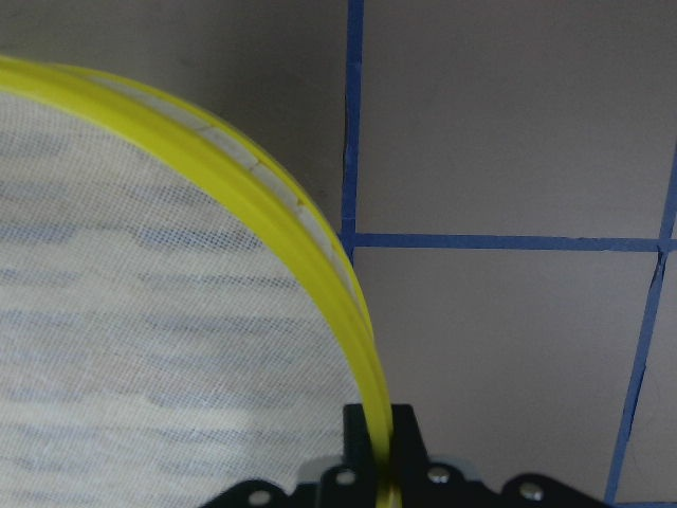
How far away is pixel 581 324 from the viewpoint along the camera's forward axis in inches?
14.75

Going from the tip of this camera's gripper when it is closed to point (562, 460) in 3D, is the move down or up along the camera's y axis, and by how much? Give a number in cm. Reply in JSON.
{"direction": "down", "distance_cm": 11.6}

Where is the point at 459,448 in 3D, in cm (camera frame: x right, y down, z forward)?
(9.4, 16.1, 39.9)

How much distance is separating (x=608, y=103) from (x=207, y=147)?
314 millimetres

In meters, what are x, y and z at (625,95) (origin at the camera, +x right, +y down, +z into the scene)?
(0.191, -0.105, 0.331)

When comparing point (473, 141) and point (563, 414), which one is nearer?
point (473, 141)

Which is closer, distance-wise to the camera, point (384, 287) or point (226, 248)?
point (226, 248)

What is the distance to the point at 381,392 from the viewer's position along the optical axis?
12.8 centimetres

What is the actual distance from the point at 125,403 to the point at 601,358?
0.355 meters

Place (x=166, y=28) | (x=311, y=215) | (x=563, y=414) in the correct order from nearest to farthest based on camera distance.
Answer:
(x=311, y=215)
(x=166, y=28)
(x=563, y=414)

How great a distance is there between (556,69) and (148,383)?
31.0 cm

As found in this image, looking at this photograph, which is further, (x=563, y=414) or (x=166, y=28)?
(x=563, y=414)

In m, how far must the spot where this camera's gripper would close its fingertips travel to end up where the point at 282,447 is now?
0.033

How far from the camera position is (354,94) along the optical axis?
32.2 centimetres

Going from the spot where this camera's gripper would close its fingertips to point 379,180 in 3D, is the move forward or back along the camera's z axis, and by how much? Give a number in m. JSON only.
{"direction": "forward", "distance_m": 0.178}

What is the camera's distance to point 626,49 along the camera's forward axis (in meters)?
0.323

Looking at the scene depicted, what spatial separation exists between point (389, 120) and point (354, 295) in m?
0.220

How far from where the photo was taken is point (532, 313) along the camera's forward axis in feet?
1.215

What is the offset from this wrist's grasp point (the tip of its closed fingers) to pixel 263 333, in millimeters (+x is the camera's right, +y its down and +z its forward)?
(-36, -34, -5)

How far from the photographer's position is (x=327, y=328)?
0.495ft

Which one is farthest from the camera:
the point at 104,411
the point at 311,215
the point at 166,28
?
the point at 166,28

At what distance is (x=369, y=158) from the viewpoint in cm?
33.4

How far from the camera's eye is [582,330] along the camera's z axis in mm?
376

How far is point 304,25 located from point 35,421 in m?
0.260

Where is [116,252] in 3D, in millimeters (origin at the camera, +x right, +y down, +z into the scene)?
(-69, 0, 148)

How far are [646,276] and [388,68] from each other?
0.811 ft

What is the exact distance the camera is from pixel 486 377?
1.256ft
